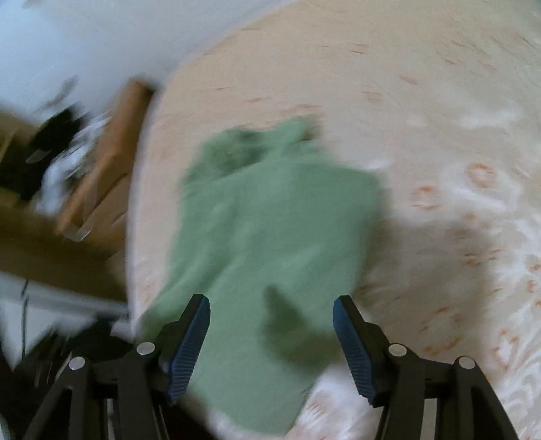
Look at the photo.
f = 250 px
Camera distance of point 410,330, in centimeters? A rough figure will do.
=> 13 centimeters.
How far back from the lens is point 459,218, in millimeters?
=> 135 millimeters.
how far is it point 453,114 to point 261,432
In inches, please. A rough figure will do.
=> 12 inches.
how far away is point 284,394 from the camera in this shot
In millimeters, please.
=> 155 millimeters.
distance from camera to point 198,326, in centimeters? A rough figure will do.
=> 8 centimeters.
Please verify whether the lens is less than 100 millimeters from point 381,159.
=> No.
